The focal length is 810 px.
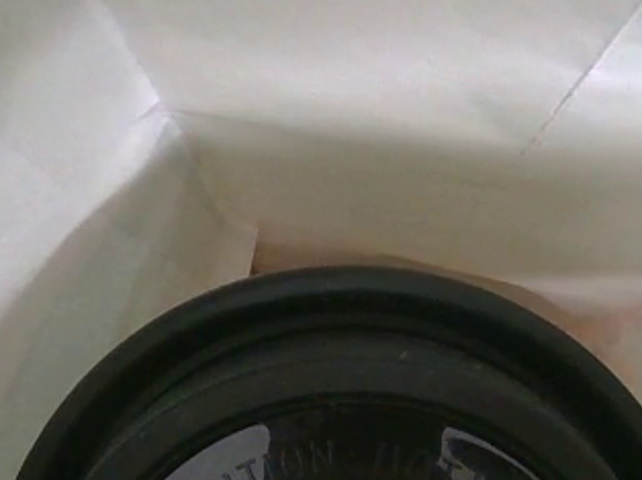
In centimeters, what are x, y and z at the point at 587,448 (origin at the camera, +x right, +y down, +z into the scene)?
(2.8, 2.2, 8.2)

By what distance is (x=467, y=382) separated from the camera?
0.268 ft

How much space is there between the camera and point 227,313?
0.10m

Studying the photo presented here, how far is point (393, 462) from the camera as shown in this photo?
0.08 metres

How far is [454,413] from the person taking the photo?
81 millimetres

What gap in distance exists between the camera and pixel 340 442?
0.266ft

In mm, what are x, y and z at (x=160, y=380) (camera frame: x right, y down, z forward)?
(-20, 17, 98)

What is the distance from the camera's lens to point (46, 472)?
9.7 centimetres

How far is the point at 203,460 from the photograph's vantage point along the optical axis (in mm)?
81

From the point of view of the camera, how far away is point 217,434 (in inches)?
3.20

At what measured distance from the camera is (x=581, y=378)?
9.8cm
